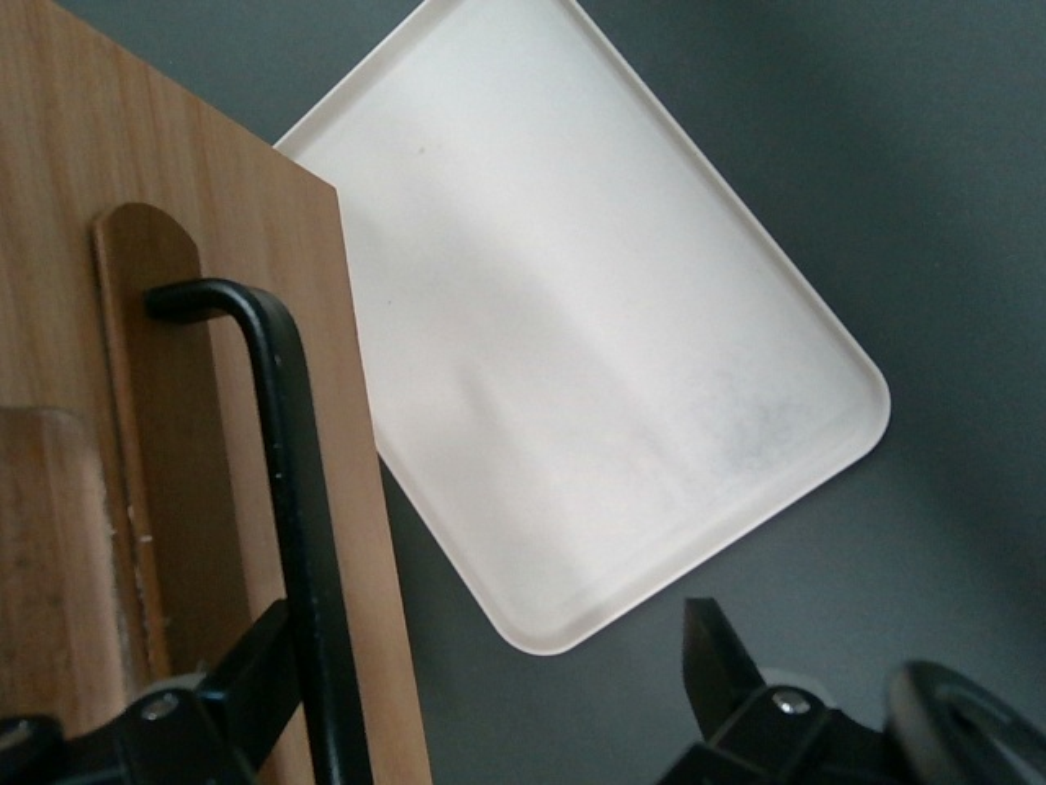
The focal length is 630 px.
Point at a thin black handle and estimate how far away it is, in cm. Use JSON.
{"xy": [296, 483], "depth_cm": 13.6}
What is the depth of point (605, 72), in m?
0.382
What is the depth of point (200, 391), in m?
0.159
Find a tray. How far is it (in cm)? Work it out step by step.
Location: (612, 380)
Edges: (380, 46), (720, 548)
Apparent span = √((720 − 380)² + (548 − 46)²) = 606 px
True span ≈ 38.5 cm
Distance = focal length × true span ÷ apparent span = 630 × 38.5 ÷ 606 = 40.0 cm
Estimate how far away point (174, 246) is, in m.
0.162
